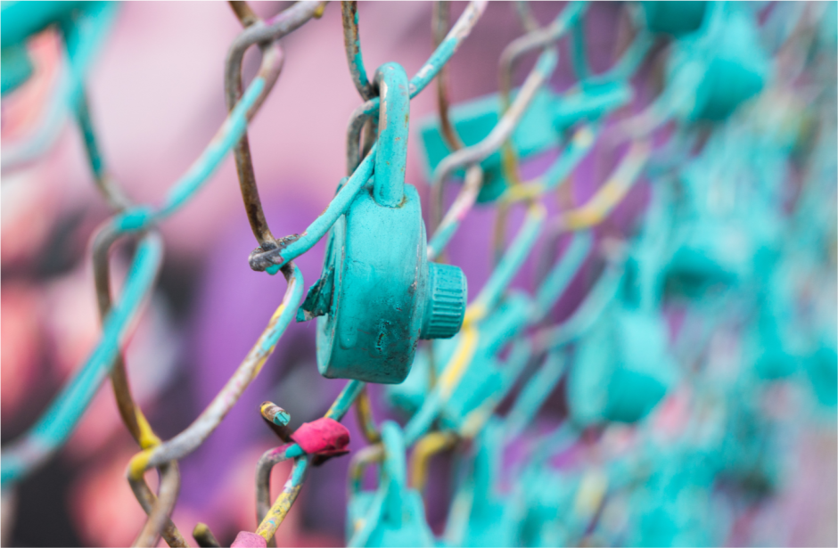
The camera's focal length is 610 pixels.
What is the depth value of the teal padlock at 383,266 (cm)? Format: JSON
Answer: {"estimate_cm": 15.0}
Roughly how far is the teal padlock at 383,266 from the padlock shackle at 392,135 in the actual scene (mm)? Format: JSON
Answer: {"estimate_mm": 32}
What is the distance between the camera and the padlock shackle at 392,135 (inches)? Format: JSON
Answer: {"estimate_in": 5.9}
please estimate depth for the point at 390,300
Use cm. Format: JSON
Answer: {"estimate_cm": 15.2}
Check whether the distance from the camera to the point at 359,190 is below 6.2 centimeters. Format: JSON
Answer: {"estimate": false}
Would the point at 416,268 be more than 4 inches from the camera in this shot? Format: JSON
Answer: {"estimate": true}
